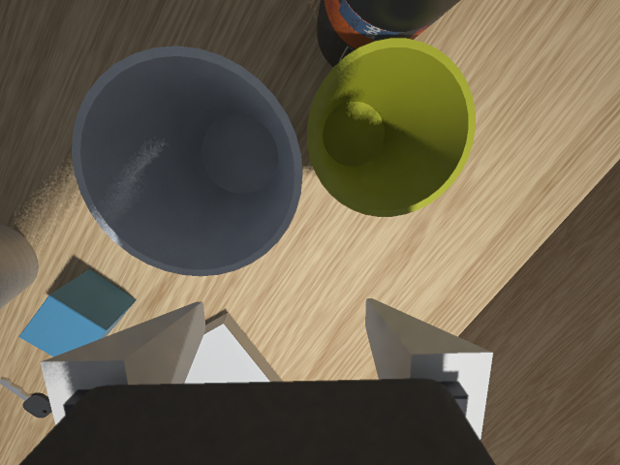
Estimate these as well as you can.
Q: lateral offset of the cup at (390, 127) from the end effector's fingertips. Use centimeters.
6.5 cm to the right to line up with the cup at (390, 127).
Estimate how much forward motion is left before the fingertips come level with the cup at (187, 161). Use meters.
0.074 m more.
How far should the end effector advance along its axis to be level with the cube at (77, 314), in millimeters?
Looks like 63 mm.
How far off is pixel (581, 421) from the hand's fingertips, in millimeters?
About 450 mm.
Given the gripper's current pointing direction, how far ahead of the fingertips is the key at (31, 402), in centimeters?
The key at (31, 402) is 10.8 cm ahead.
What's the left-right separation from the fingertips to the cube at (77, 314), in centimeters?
Around 14.3 cm to the left.
